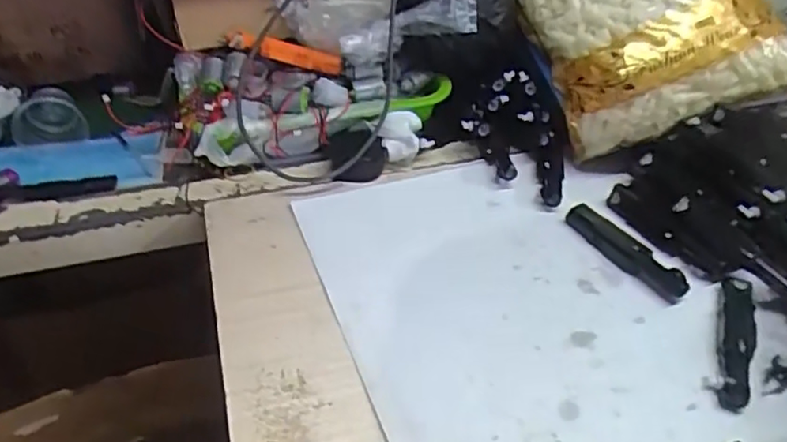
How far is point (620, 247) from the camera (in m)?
0.549
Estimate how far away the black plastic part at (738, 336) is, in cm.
48.4
